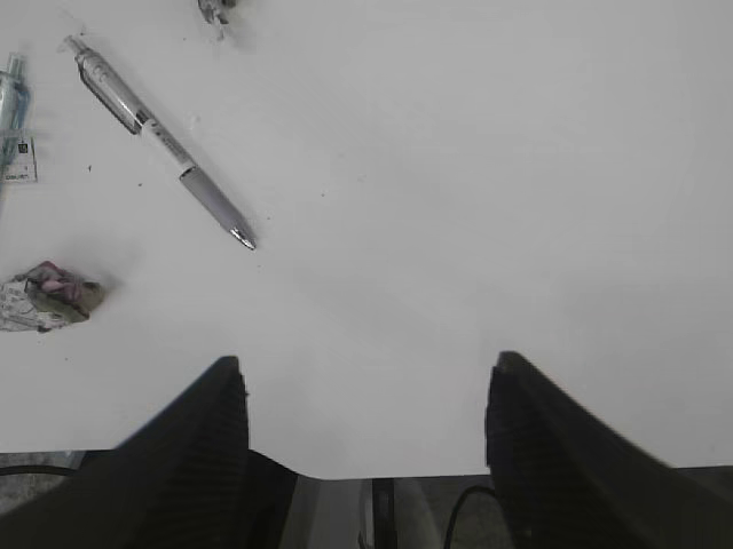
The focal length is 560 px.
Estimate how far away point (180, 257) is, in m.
0.326
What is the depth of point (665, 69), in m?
0.302
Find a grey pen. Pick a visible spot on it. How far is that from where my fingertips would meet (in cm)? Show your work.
Where the fingertips would meet: at (363, 371), depth ~ 12.1 cm
Grey pen: at (100, 77), depth ~ 30.4 cm
Ahead = object depth - fingertip depth = 30.4 - 12.1 = 18.3 cm
Right of the fingertips ~ -14.3 cm
Down from the fingertips ~ -12.0 cm
Total distance = sqrt(ahead**2 + right**2 + down**2) = sqrt(18.3**2 + (-14.3)**2 + (-12.0)**2) = 26.1 cm
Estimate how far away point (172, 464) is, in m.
0.079
